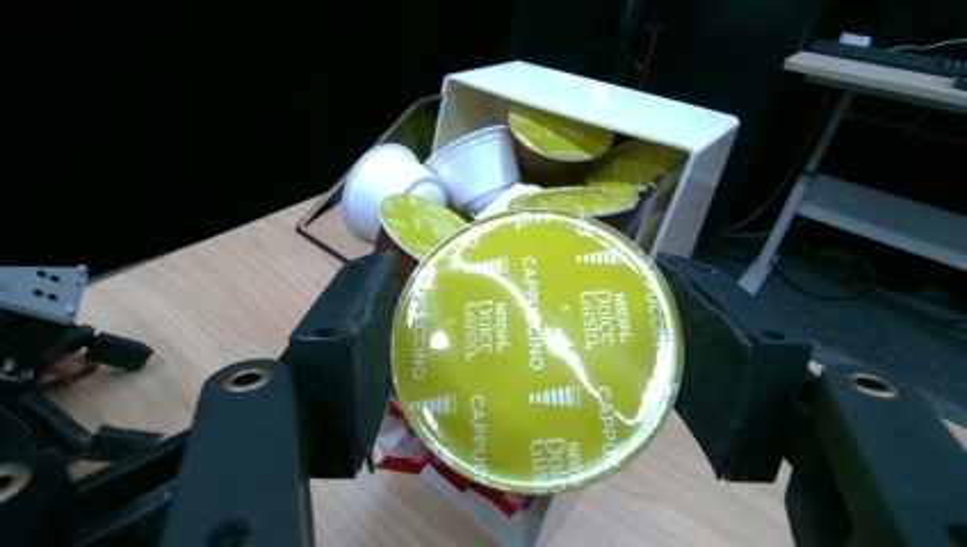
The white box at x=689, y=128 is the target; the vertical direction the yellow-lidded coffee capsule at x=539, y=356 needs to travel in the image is up.
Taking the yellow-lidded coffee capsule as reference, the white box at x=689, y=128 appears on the right side in the photo.
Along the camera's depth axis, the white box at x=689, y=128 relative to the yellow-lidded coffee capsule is farther.
